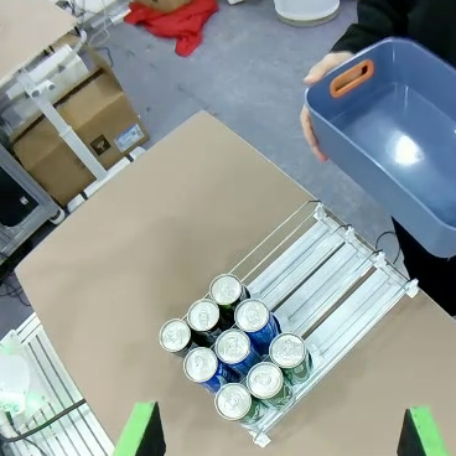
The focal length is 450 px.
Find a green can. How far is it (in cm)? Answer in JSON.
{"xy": [290, 352], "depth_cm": 61.5}
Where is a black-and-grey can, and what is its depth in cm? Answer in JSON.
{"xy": [177, 342], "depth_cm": 66.4}
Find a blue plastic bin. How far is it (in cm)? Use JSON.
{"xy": [412, 129], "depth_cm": 60.8}
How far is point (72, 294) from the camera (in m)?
0.880
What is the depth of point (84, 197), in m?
2.097
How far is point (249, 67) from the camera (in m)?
2.245
